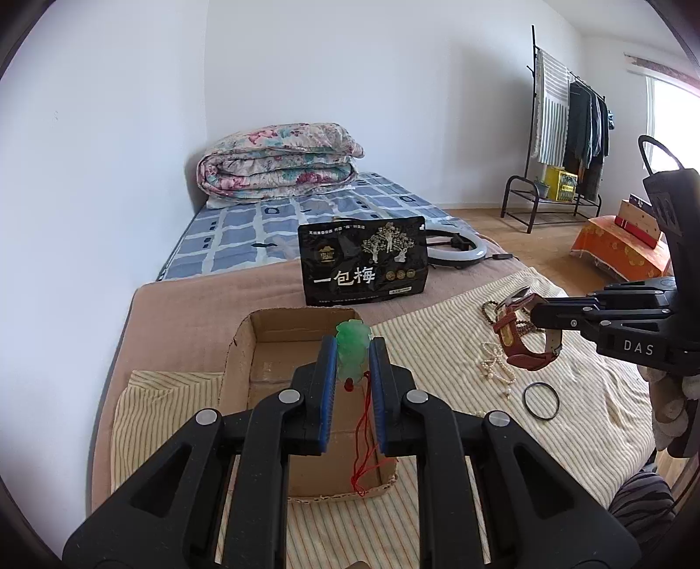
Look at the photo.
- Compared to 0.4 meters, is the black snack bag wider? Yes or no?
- no
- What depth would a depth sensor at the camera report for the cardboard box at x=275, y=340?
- roughly 0.401 meters
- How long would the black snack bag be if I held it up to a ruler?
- roughly 0.234 meters
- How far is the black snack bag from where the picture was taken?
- roughly 0.480 meters
